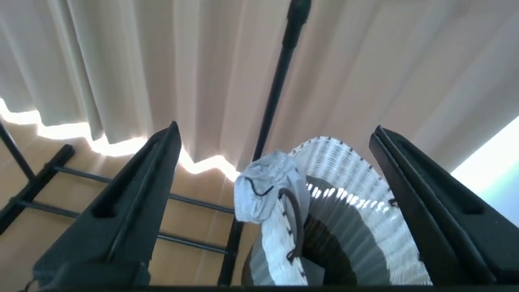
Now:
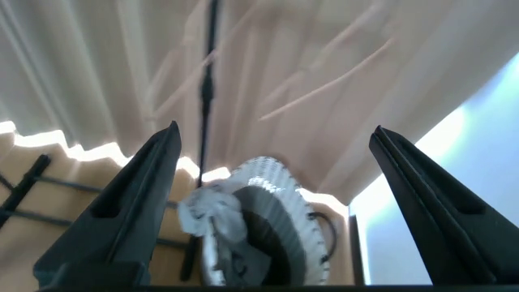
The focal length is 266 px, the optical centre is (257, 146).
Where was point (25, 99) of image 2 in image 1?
[58, 77]
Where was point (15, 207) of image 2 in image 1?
[32, 197]
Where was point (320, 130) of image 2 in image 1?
[378, 120]
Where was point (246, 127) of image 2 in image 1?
[295, 116]
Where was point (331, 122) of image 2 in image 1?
[392, 109]
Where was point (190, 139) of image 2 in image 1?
[229, 132]
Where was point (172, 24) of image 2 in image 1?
out of view
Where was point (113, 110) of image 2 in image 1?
[151, 90]
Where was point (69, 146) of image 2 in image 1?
[93, 139]
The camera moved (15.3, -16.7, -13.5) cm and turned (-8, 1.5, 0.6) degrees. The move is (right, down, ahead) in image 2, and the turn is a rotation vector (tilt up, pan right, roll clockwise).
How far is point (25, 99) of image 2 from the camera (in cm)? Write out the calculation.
Match in image 1: (58, 77)
Lens distortion: small
Without the rotation = (58, 77) rotated by (8, -1.5, -0.6) degrees = (36, 36)
Disparity in y = 36 − 99 = -63 px
Pixels from centre = 36 − 146 = -110 px
Depth = (focal length × move down − pixels from centre × move ahead) ÷ disparity = (266 × (-16.7) − (-110) × (-13.5)) ÷ (-63) = (-4442.2 − 1485) ÷ (-63) = -5927.2 ÷ (-63) = 94.1 cm
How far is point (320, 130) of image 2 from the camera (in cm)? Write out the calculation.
Match in image 1: (378, 120)
Lens distortion: small
Without the rotation = (378, 120) rotated by (8, -1.5, -0.6) degrees = (372, 81)
Disparity in x = 372 − 320 = 52 px
Pixels from centre = 372 − 257 = 115 px
Depth = (focal length × move right − pixels from centre × move ahead) ÷ disparity = (266 × 15.3 − 115 × (-13.5)) ÷ 52 = (4069.8 − (-1552.5)) ÷ 52 = 5622.3 ÷ 52 = 108.1 cm
